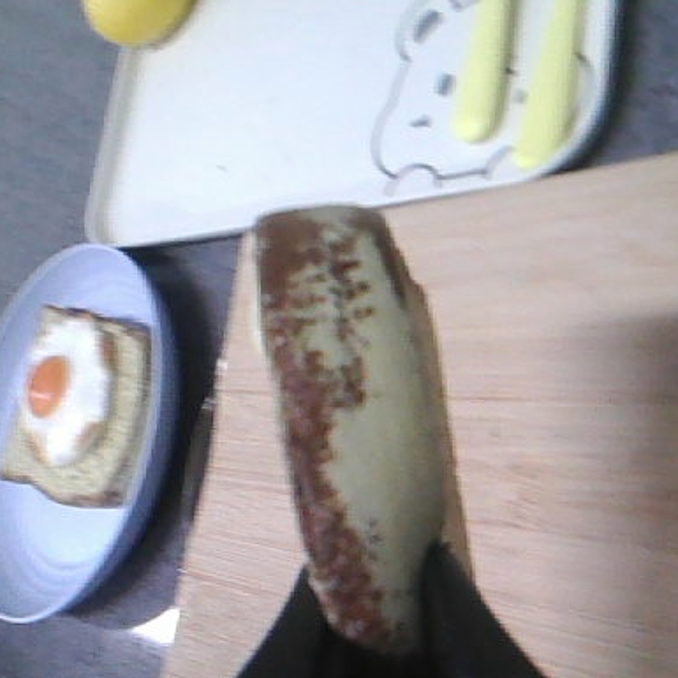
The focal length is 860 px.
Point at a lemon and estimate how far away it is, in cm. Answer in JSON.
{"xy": [131, 14], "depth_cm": 55.8}
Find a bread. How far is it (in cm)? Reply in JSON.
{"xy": [342, 310], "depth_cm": 10.0}
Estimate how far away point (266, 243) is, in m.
0.11
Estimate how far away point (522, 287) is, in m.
0.32
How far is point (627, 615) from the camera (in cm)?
26.4
